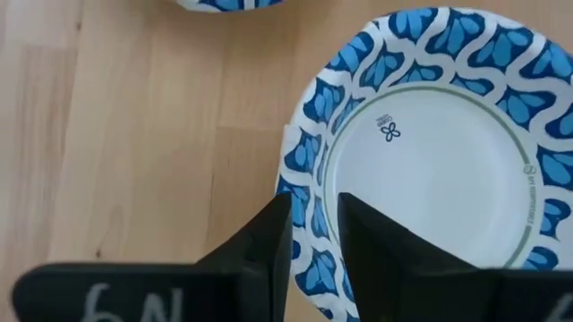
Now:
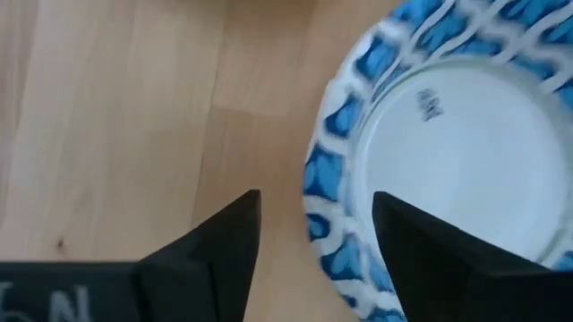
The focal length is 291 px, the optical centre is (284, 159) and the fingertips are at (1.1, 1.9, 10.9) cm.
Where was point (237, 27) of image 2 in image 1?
[234, 58]
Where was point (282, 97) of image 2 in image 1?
[276, 113]
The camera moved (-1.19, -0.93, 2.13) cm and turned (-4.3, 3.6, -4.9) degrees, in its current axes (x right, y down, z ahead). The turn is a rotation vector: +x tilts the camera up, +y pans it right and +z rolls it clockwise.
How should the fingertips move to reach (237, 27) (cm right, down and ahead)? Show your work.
In image 1: (234, 58)
Lens distortion: small
With the camera's turn undone = (234, 58) rotated by (4.3, -3.6, 4.9) degrees = (223, 26)
Shift in x = 223 - 237 = -14 px
Pixels from centre = 223 - 284 = -61 px
Depth = (focal length * move right - pixels from centre * move ahead) / shift = (291 * (-1.19) - (-61) * 2.13) / (-14) = (-346.29 - (-129.93)) / (-14) = -216.36 / (-14) = 15.5 cm
Right of the camera = (x - centre x) * depth / focal length = (237 - 284) * 15.5 / 291 = -2.5 cm
Down from the camera = (y - centre y) * depth / focal length = (27 - 159) * 15.5 / 291 = -7.0 cm
Offset = (right, down, depth) - fingertips = (-2.5, -7.0, 15.5) - (1.1, 1.9, 10.9) = (-3.6, -8.9, 4.6) cm
Between the fingers? no
